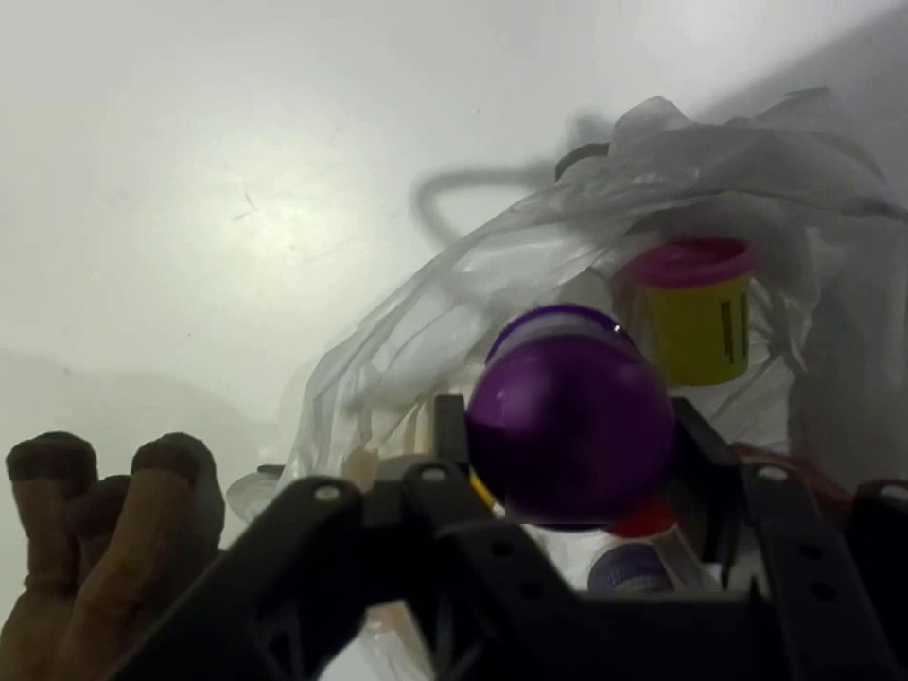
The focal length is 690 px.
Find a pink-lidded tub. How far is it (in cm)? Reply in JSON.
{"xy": [699, 330], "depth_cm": 29.5}
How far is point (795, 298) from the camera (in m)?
0.318
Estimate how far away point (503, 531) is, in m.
0.101
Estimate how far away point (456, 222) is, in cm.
33.0
